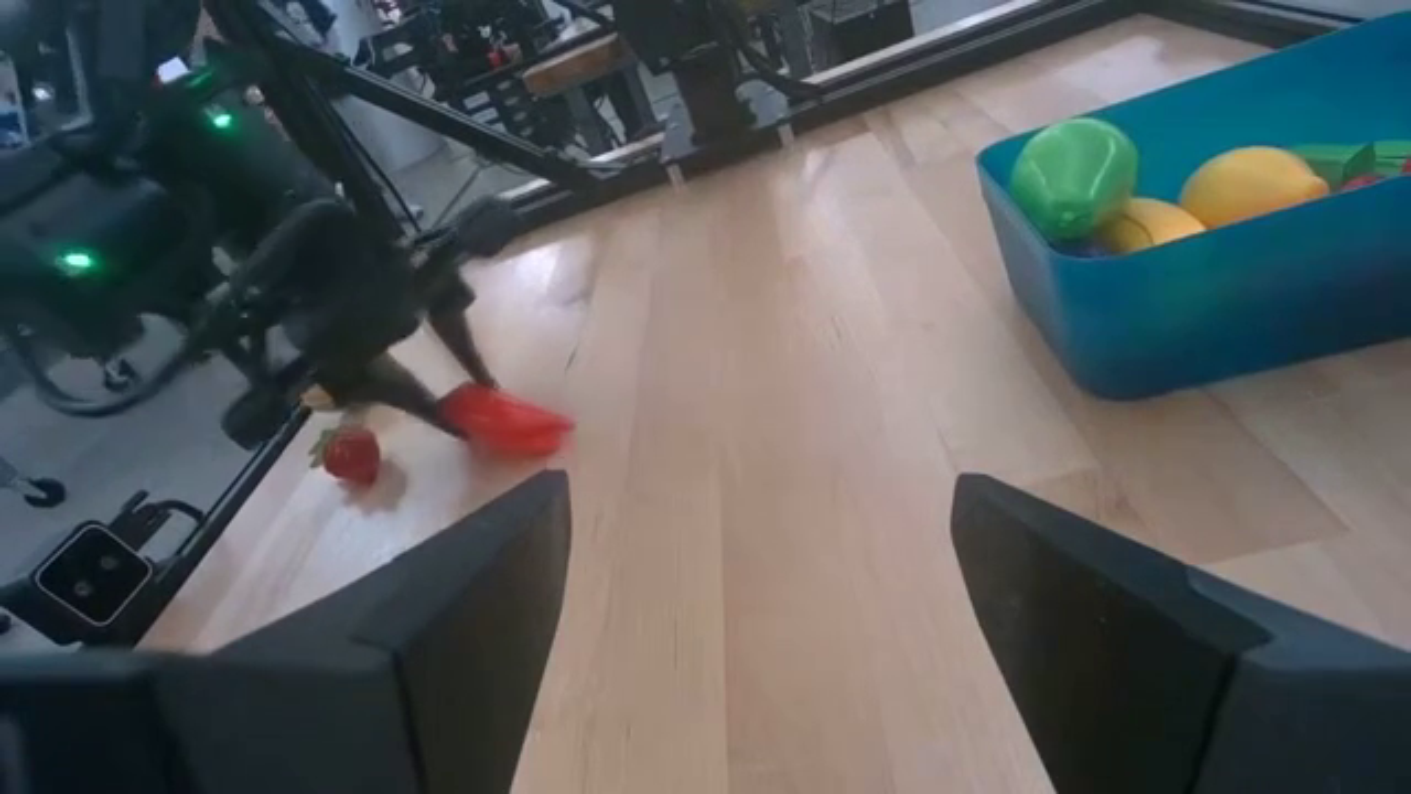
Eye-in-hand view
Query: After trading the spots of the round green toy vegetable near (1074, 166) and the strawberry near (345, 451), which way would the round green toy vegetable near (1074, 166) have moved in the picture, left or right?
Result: left
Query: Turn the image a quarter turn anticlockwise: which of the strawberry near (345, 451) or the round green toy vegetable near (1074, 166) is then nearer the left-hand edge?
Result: the round green toy vegetable
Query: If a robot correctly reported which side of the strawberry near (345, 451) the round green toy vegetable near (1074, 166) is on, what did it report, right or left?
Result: right
